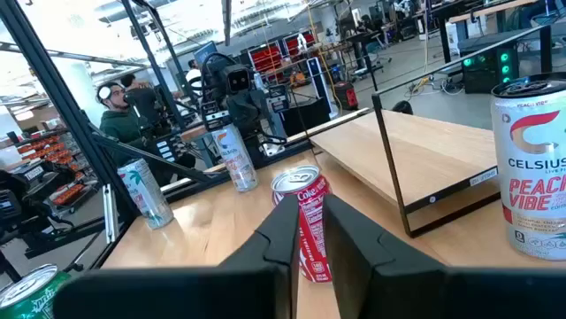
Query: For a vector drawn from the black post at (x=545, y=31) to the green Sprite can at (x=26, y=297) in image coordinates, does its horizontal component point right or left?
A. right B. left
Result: B
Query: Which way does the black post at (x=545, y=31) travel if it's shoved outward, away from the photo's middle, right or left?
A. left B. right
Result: B
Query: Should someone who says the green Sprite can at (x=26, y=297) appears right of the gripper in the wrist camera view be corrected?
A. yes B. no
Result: A
